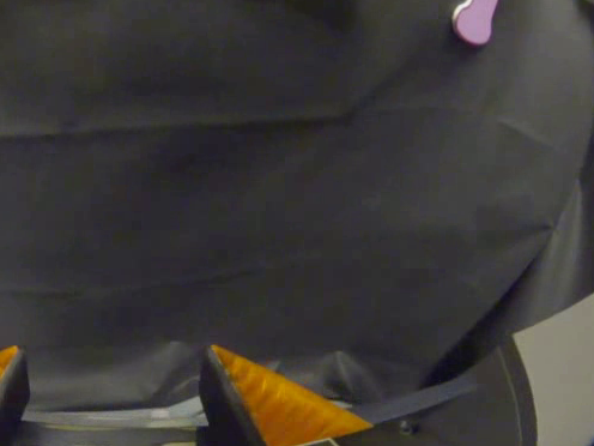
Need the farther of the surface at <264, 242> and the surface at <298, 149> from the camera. the surface at <264, 242>
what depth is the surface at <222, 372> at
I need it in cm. 13.4 cm
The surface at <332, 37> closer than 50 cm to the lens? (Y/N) Y
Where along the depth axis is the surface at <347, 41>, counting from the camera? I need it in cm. 35.9 cm
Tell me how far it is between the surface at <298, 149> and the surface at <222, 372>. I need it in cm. 33.8 cm
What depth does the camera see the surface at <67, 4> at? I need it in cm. 21.3 cm
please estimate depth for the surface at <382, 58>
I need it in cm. 39.3 cm
